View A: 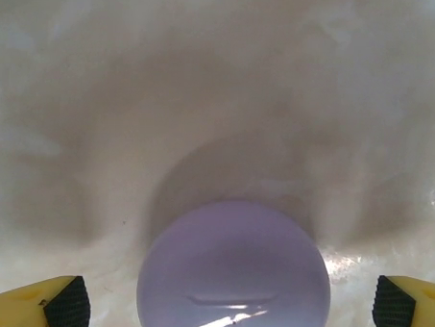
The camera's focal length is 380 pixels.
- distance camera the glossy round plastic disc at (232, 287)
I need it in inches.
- Looks like 3.5 inches.
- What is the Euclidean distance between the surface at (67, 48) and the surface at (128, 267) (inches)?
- My estimate is 2.4 inches.
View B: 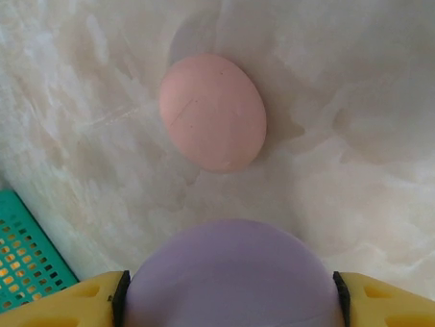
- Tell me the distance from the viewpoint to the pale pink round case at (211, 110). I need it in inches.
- Maybe 5.4 inches.
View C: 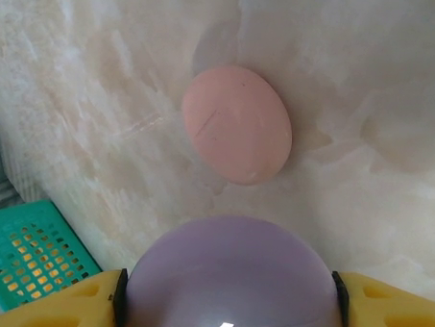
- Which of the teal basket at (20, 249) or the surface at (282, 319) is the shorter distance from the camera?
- The surface at (282, 319), I think.
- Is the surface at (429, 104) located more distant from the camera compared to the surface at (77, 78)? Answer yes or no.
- no
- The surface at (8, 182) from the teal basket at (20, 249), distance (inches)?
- 11.1 inches or so.
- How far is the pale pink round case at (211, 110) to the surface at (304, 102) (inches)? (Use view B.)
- I get 1.3 inches.
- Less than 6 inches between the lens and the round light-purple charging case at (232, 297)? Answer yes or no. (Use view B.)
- yes
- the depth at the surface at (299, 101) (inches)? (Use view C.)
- Looks like 5.3 inches.
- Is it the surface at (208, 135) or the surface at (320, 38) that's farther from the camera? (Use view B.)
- The surface at (208, 135) is further.
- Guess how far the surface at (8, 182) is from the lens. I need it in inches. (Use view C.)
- 26.5 inches, roughly.
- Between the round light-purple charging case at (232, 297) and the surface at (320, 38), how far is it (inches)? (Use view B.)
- They're about 3.4 inches apart.
